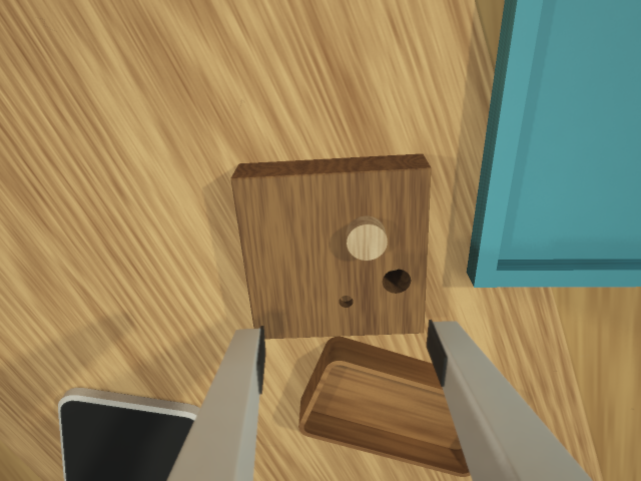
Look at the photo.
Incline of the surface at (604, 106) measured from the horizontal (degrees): 0
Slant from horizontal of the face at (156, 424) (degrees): 0
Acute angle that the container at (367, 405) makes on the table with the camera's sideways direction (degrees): 19
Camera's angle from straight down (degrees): 27
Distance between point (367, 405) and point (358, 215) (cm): 11.0
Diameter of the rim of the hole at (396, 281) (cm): 1.1
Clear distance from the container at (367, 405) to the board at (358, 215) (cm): 1.3
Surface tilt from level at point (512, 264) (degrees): 88
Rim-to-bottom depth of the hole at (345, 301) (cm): 0.4
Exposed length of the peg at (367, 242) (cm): 0.7
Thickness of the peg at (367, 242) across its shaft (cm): 1.4
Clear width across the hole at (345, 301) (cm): 0.6
